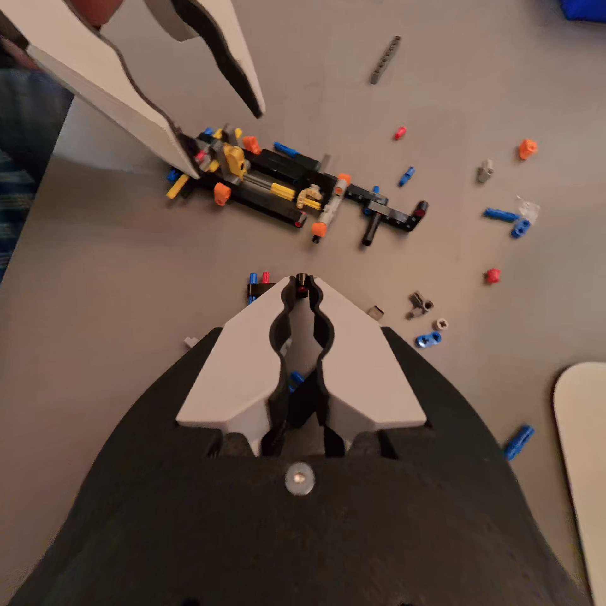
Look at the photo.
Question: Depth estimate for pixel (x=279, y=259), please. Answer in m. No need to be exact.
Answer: Depth: 0.18 metres.

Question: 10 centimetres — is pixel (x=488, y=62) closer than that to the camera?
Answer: no

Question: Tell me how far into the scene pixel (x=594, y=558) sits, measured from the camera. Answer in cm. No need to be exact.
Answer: Pixel (x=594, y=558) sits about 13 centimetres away.

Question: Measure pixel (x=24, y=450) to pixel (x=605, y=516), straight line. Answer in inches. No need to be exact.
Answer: It comes to 13 inches.

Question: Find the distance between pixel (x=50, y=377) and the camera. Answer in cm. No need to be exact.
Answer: Estimated at 15 centimetres.

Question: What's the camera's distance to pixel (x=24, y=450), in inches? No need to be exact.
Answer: About 5 inches.

